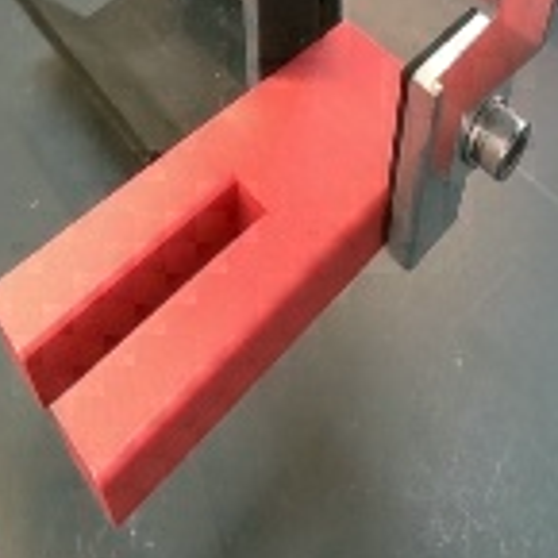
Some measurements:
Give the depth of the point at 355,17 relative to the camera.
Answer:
Approximately 319 millimetres
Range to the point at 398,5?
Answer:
Approximately 320 millimetres
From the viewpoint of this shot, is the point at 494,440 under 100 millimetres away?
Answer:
No
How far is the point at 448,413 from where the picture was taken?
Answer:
Approximately 218 millimetres
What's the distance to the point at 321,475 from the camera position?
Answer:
Approximately 212 millimetres
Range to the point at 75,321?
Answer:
Approximately 119 millimetres
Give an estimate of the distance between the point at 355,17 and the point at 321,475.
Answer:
Approximately 192 millimetres
